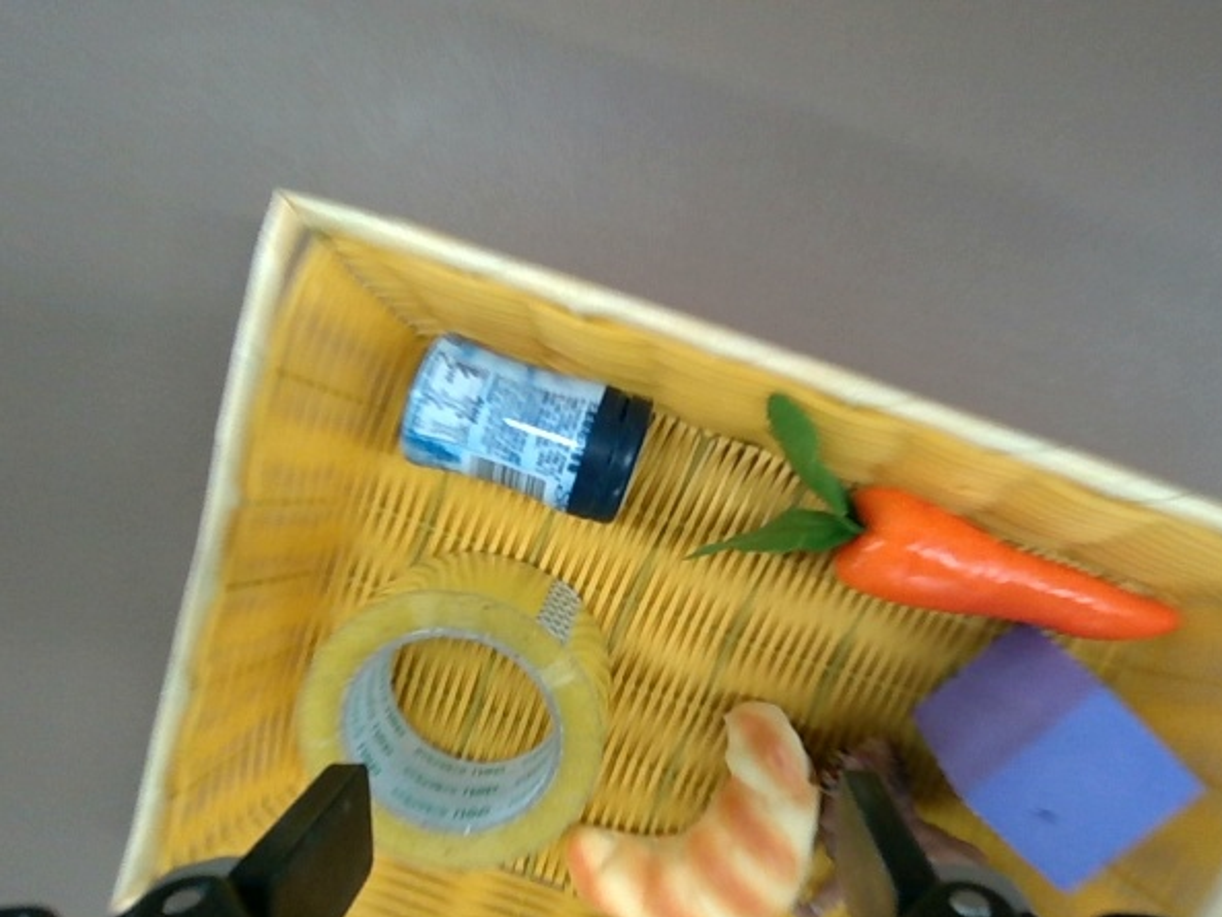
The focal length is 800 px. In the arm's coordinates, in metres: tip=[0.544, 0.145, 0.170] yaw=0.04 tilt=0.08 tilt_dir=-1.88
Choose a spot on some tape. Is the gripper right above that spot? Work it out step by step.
Tape: at (450, 812)
Spot straight below the gripper: (645, 563)
Offset right in the picture ≈ -0.077 m
Offset up in the picture ≈ -0.090 m
Picture right, in the arm's axes = (cos(yaw), sin(yaw)) = (cos(0.04), sin(0.04)) = (0.999, 0.040)
Picture up, in the arm's axes = (-sin(yaw), cos(yaw)) = (-0.040, 0.999)
Move = offset right · picture right + offset up · picture up = -0.077 · (0.999, 0.040) + (-0.090) · (-0.040, 0.999) = (-0.073, -0.093) m
Goal = tip + move = (0.544, 0.145) + (-0.073, -0.093) = (0.471, 0.052) m
Length of the move = √((-0.073)² + (-0.093)²) = 0.118 m
Lined up (within 0.02 m)? 0.118 ≥ 0.02, so no
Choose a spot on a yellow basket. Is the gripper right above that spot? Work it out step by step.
Yellow basket: at (318, 510)
Spot straight below the gripper: (645, 563)
Offset right in the picture ≈ -0.127 m
Offset up in the picture ≈ 0.027 m
Picture right, in the arm's axes = (cos(yaw), sin(yaw)) = (cos(0.04), sin(0.04)) = (0.999, 0.040)
Picture up, in the arm's axes = (-sin(yaw), cos(yaw)) = (-0.040, 0.999)
Move = offset right · picture right + offset up · picture up = -0.127 · (0.999, 0.040) + 0.027 · (-0.040, 0.999) = (-0.128, 0.022) m
Goal = tip + move = (0.544, 0.145) + (-0.128, 0.022) = (0.416, 0.167) m
Length of the move = √((-0.128)² + 0.022²) = 0.130 m
Lined up (within 0.02 m)? 0.130 ≥ 0.02, so no
